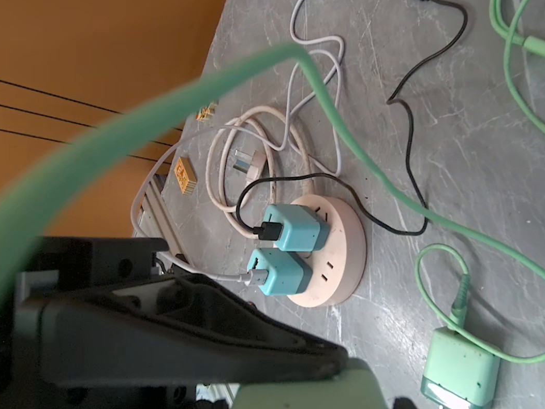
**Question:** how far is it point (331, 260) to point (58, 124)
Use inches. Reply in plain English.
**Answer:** Point (58, 124) lies at a distance from point (331, 260) of about 21.4 in.

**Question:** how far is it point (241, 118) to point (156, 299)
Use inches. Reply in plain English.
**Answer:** Point (156, 299) lies at a distance from point (241, 118) of about 14.7 in.

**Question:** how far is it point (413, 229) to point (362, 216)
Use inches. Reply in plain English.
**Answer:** Point (362, 216) lies at a distance from point (413, 229) of about 2.1 in.

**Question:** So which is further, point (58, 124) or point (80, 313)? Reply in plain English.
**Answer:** Checking point (58, 124) against point (80, 313), the farther from the camera turns out to be point (58, 124).

